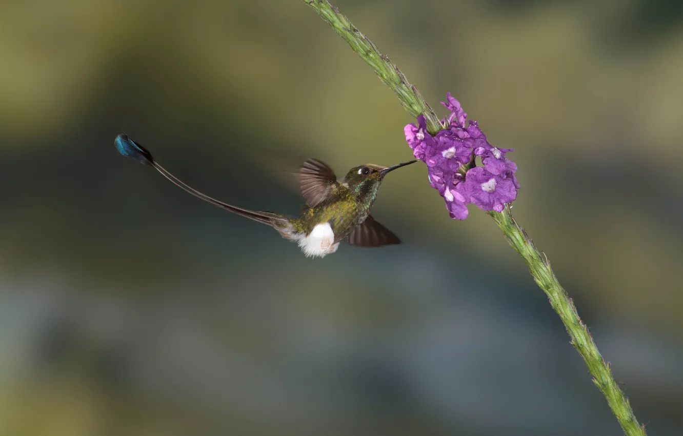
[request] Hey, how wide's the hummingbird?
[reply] The real width of the hummingbird is roughly 4.0cm.
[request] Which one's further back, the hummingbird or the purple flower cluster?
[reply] Of the hummingbird and the purple flower cluster, the more distant from the viewpoint is the hummingbird.
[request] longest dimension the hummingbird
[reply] Judging from the image, the hummingbird is about 12.4cm long.
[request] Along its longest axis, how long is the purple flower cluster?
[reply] Measured end to end, the purple flower cluster is approximately 4.1cm.
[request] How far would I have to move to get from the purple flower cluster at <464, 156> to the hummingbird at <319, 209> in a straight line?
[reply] Measured in 3D, the distance from the purple flower cluster at <464, 156> to the hummingbird at <319, 209> is 8.9cm.
